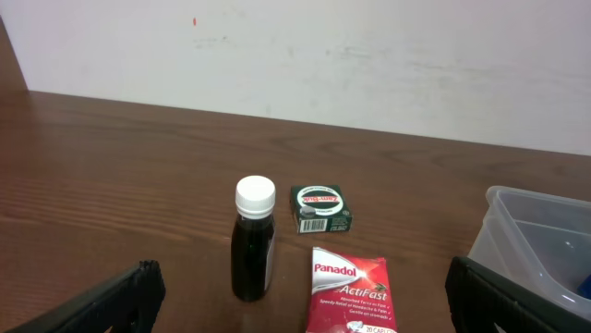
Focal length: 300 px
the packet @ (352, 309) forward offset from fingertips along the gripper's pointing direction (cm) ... 9.0
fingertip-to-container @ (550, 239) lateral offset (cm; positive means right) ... 26.7
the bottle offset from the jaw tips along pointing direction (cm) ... 11.2
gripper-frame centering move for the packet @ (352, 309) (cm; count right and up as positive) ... 4.3, -13.0
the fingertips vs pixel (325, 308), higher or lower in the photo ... higher
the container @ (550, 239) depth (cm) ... 31.3
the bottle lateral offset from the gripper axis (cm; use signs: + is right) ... -3.3
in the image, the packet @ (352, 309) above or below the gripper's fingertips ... below
